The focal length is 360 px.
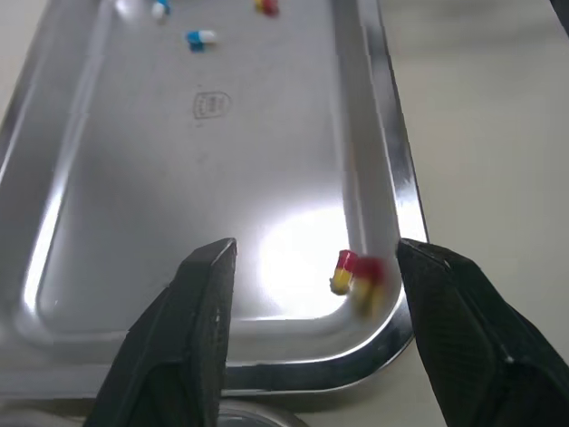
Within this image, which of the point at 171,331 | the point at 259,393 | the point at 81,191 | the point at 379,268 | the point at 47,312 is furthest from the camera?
the point at 81,191

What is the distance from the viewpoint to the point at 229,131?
202mm

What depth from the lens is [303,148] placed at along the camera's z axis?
190mm

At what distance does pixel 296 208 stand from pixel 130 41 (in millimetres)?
176

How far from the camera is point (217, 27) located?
240 mm

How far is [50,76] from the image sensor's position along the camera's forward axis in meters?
0.220

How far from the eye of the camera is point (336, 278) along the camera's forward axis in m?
0.156

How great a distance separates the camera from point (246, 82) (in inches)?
8.49

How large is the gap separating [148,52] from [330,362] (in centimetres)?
22.4

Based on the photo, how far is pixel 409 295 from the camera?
0.330 feet

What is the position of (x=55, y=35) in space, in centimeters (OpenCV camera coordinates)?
(-14.7, -11.4, 23.0)

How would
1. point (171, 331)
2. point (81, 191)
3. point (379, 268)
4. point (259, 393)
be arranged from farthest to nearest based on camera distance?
point (81, 191) > point (379, 268) > point (259, 393) > point (171, 331)

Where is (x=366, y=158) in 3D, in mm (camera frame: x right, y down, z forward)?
(39, -26, 170)

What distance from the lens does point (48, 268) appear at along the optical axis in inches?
7.09

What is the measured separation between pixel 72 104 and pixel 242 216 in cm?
14.1

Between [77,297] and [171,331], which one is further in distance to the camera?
[77,297]

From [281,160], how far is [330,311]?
81 mm

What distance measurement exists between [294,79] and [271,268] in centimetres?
11.5

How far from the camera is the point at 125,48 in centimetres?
24.4

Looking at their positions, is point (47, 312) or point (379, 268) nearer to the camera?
point (379, 268)

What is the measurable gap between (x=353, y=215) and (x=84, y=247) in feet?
0.447

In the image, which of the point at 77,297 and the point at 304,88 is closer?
the point at 77,297

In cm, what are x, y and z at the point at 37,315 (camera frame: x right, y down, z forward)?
(-11.7, 4.9, 16.9)
